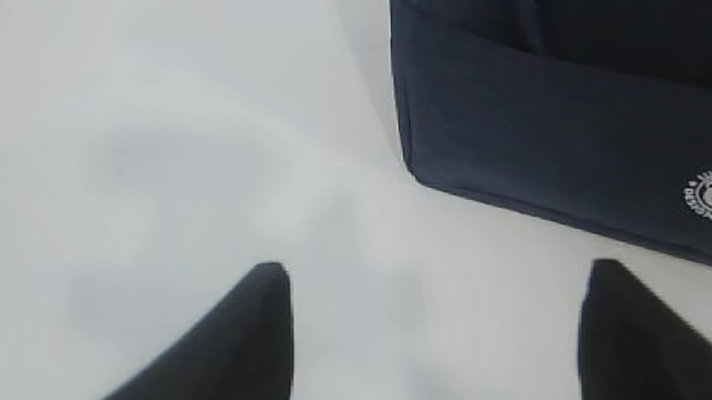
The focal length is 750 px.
| lens-to-lunch bag @ (x=651, y=2) distance | 10.6 in |
| hand lateral shift for the lunch bag @ (x=651, y=2) | right by 3.1 in |
| wrist frame vert delta from the gripper's centerline to the lunch bag @ (x=651, y=2) | up by 0.5 in |
